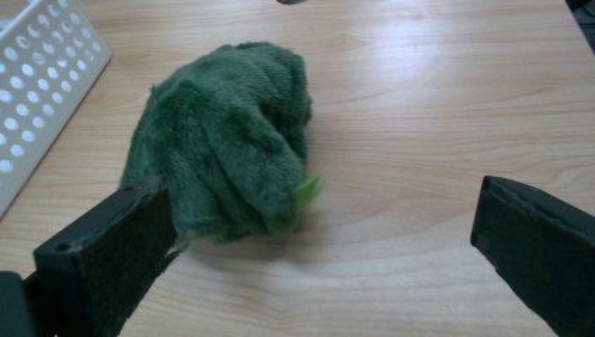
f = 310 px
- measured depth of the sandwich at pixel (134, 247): Not in frame
- the surface at (278, 90) range from camera: 18.4 centimeters
- the surface at (497, 296) z-depth: 15.5 centimeters
- the crumpled green plush cloth at pixel (232, 141) camera range: 14.4 centimeters
